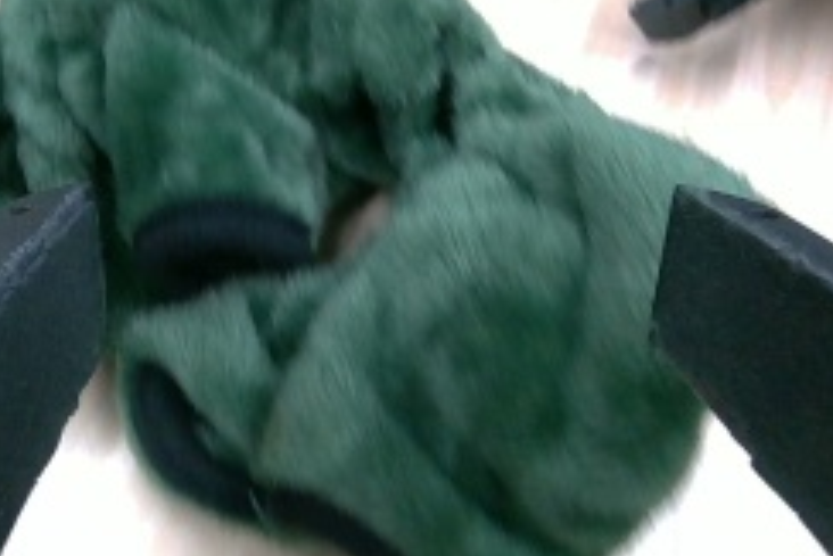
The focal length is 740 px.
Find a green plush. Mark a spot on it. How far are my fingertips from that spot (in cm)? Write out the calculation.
Where the fingertips would meet: pixel (377, 230), depth ≈ 11.4 cm
Green plush: pixel (401, 393), depth ≈ 13.9 cm
Ahead = object depth − fingertip depth = 13.9 − 11.4 = 2.5 cm
Right of the fingertips ≈ 0.7 cm
Down from the fingertips ≈ 3.2 cm
Distance = √(ahead² + right² + down²) = √(2.5² + 0.7² + 3.2²) = 4.1 cm
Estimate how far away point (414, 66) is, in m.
0.173
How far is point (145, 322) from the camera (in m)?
0.160
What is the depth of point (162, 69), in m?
0.165
